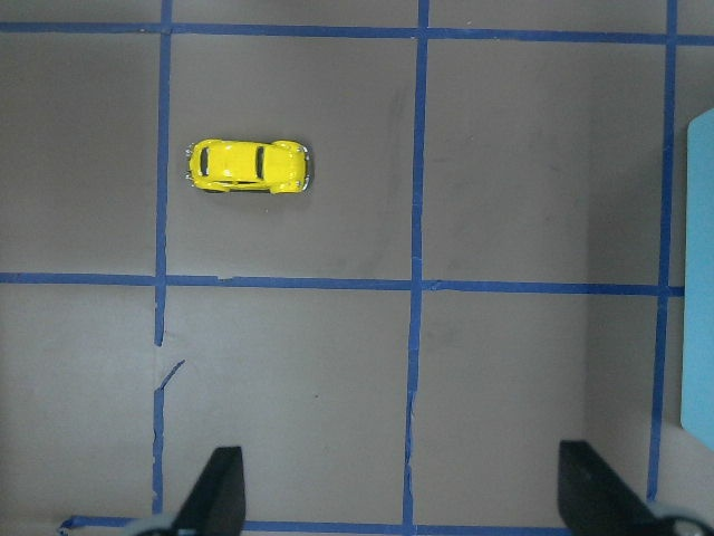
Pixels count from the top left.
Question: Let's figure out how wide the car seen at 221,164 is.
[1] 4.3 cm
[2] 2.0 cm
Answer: 1

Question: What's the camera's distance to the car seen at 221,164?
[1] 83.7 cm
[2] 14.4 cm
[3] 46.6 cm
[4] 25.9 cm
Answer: 3

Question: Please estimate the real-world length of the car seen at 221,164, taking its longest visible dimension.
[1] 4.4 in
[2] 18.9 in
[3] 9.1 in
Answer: 1

